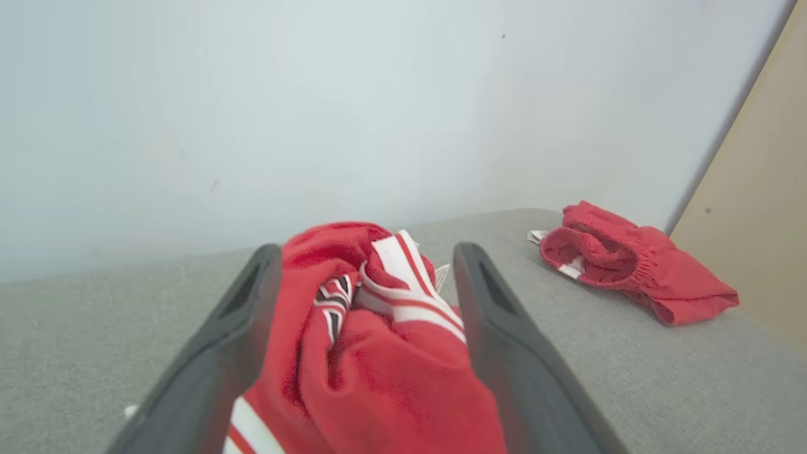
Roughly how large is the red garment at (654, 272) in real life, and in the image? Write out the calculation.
Actual size ~ 18.7 cm
Edge pixels: (559, 227), (729, 308)
Apparent size = sqrt((729 - 559)**2 + (308 - 227)**2) = 188 px
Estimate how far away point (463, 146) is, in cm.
67.2
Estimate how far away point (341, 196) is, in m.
0.597
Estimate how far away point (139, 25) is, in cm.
38.9
